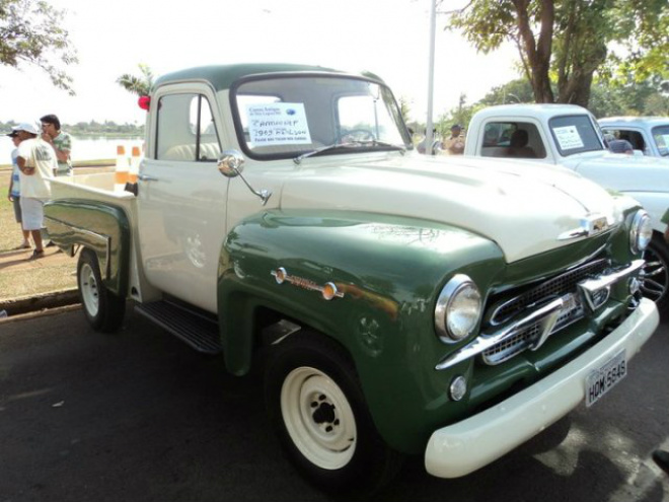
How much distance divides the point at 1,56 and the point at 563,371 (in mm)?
16043

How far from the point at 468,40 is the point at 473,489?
986 centimetres

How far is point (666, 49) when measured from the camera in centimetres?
969

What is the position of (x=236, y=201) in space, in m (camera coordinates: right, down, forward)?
(-0.55, -0.28, 2.95)

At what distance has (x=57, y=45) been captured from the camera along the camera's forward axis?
14648mm

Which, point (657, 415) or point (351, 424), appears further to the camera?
point (657, 415)

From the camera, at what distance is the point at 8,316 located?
16.0 ft

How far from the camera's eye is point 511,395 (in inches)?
83.7

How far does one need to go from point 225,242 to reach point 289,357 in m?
0.67

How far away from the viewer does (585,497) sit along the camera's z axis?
7.73ft

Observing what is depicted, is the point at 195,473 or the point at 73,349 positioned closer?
the point at 195,473

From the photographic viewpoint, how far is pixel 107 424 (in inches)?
121

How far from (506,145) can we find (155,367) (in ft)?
14.5

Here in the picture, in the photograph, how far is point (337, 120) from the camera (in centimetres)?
330

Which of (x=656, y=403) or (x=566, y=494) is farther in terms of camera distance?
(x=656, y=403)

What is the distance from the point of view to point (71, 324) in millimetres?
4750

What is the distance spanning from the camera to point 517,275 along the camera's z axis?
212 cm

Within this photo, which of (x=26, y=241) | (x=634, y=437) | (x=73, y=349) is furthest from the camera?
(x=26, y=241)

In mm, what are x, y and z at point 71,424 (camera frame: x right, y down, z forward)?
(-1542, 1016, 3102)

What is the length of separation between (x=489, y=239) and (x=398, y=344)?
0.61 metres

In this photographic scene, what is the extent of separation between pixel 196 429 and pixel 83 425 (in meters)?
0.68

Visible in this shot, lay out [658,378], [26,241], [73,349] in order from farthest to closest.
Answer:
[26,241] → [73,349] → [658,378]

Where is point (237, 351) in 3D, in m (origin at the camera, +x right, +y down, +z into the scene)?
(-0.48, 0.50, 2.62)
